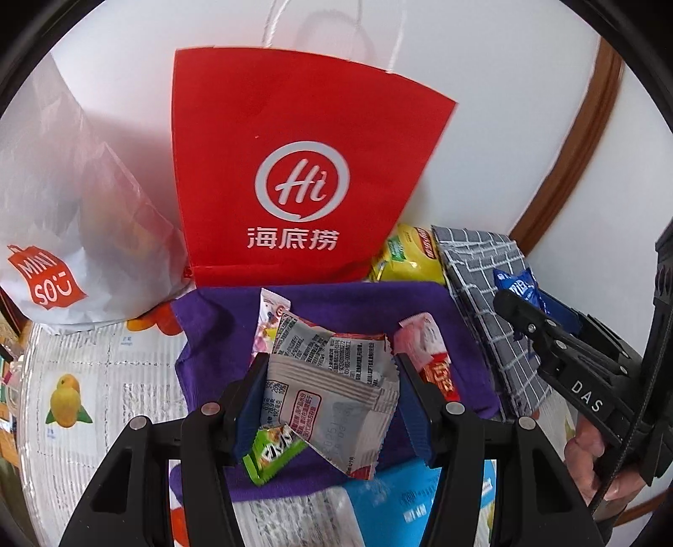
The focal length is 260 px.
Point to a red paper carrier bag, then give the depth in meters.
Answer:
(295, 168), 0.199 meters

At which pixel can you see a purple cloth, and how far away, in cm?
[219, 337], 24.3 cm

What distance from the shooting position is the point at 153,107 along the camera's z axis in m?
0.182

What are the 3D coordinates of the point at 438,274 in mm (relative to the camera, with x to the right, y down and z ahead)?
(171, -29, 389)

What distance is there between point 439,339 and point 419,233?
185mm

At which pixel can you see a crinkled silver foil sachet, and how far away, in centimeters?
[332,387], 9.4 centimeters

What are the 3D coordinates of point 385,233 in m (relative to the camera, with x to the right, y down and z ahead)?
(0.061, -0.067, 0.284)

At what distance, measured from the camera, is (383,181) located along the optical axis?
226 mm

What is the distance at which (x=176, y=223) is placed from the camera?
0.977 ft

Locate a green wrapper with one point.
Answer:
(274, 457)

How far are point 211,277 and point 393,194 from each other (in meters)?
0.216

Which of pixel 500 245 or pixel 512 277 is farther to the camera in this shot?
pixel 500 245

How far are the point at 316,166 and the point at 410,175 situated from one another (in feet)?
0.302

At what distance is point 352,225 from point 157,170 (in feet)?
0.832

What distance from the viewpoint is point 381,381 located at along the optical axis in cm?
10.1

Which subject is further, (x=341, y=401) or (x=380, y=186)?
(x=380, y=186)

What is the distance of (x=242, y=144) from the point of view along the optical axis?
0.168m

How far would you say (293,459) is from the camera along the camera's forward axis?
7.88 inches

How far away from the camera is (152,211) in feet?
0.712

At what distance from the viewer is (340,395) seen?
94 mm

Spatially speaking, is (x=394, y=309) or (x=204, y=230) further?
(x=394, y=309)
